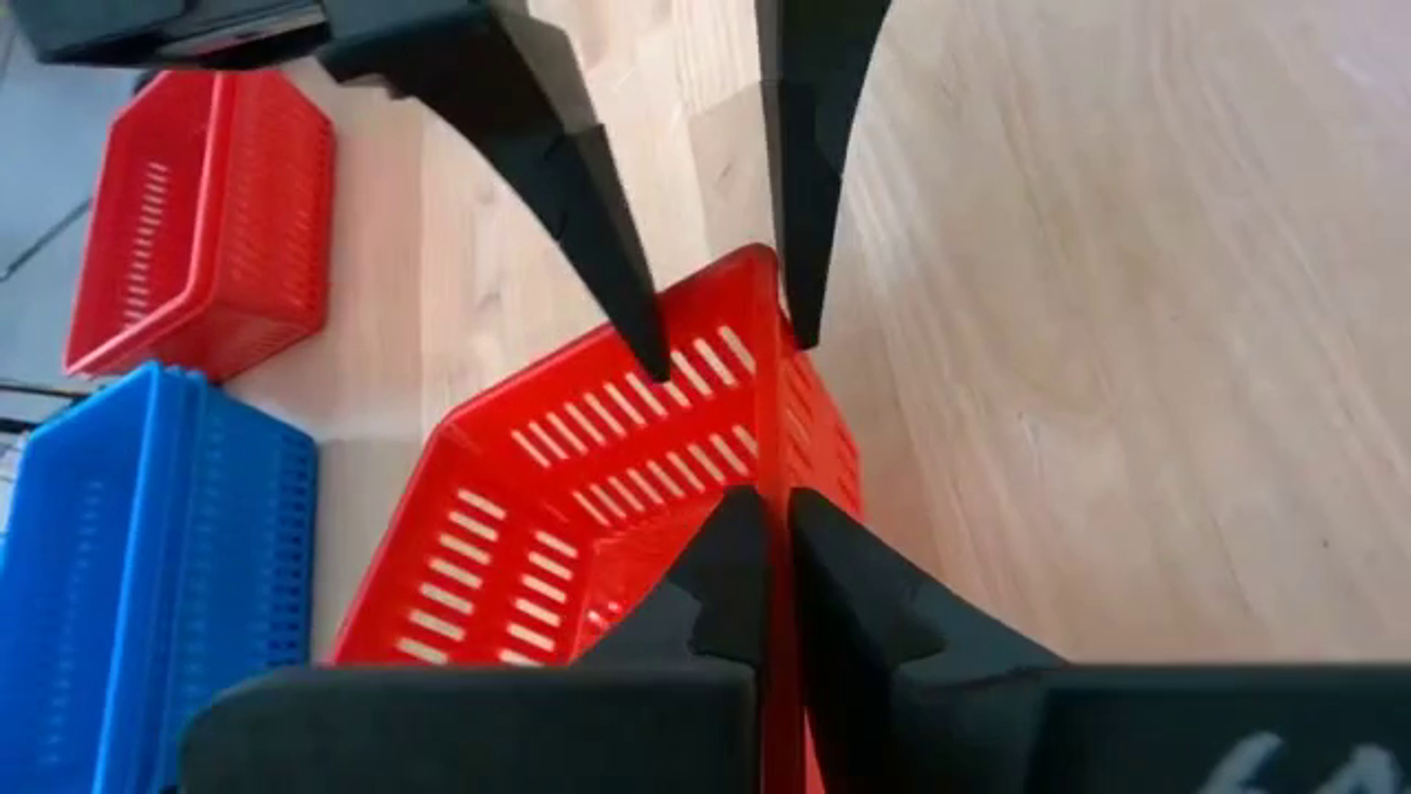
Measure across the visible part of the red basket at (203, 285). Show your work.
True span ≈ 12.0 cm
Edges: (94, 218), (327, 231)
Apparent span = √((327 − 94)² + (231 − 218)²) = 233 px
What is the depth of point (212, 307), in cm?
29.8
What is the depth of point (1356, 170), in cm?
15.2
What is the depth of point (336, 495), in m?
0.312
